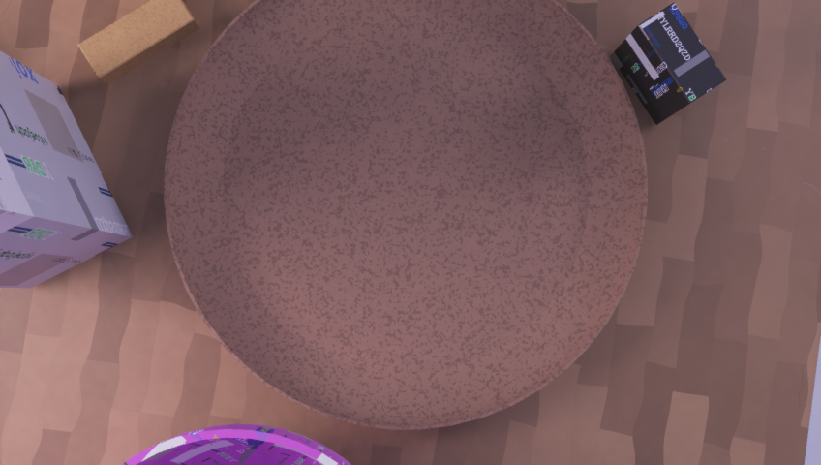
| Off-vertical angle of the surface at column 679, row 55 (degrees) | 90 |
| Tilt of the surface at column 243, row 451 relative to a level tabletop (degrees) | 54 |
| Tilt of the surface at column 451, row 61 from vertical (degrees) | 90 |
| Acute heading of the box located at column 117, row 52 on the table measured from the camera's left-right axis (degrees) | 33 |
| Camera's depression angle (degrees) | 86 |
